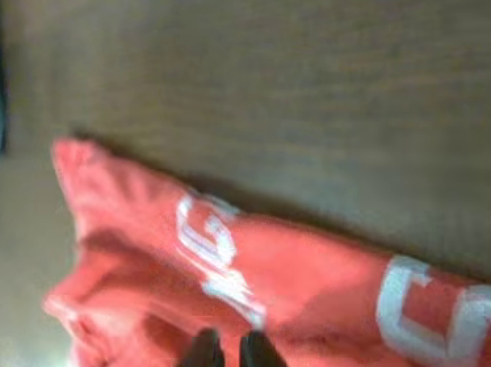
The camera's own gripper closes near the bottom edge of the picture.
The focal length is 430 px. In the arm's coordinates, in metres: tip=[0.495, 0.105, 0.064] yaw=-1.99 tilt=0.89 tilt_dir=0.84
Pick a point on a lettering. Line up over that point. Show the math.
Lettering: pixel (470, 327)
Going straight down, the gripper lands at: (379, 282)
Offset right in the picture ≈ 0.028 m
Offset up in the picture ≈ -0.004 m
Picture right, in the arm's axes = (cos(yaw), sin(yaw)) = (cos(-1.99), sin(-1.99)) = (-0.407, -0.913)
Picture up, in the arm's axes = (-sin(yaw), cos(yaw)) = (0.913, -0.407)
Move = offset right × picture right + offset up × picture up = 0.028 × (-0.407, -0.913) + (-0.004) × (0.913, -0.407) = (-0.015, -0.024) m
New position = tip + move = (0.495, 0.105) + (-0.015, -0.024) = (0.480, 0.081) m
Length of the move = √((-0.015)² + (-0.024)²) = 0.028 m
Lined up before moving (within 0.02 m)? 0.028 ≥ 0.02, so no
